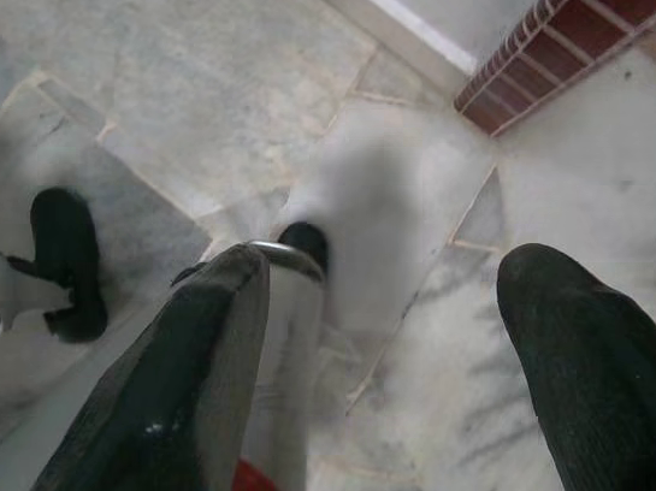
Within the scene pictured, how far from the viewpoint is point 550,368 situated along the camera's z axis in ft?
0.254

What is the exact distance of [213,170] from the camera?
0.624 metres

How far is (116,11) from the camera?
623 millimetres

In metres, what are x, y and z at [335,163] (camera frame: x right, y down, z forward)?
(0.009, -0.104, 0.620)

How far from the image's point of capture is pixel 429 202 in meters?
0.619

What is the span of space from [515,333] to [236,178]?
560 mm

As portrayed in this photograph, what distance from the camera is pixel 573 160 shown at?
61.3 centimetres

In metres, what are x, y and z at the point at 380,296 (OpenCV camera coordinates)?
(0.068, 0.065, 0.626)

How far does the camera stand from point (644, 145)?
0.610 metres

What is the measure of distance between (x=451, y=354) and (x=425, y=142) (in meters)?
0.272

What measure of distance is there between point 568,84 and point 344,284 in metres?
0.342

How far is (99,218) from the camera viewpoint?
63.0 centimetres

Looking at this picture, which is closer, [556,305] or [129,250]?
[556,305]

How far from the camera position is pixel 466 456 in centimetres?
63.3

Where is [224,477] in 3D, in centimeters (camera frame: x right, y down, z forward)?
(-1.5, 3.4, 7.3)

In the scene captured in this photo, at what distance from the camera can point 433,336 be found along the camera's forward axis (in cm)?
62.7

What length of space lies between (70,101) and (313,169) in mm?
319

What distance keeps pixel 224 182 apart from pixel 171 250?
109mm

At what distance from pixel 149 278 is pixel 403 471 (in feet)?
1.336

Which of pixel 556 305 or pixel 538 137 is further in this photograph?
pixel 538 137

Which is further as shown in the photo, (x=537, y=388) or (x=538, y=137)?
(x=538, y=137)
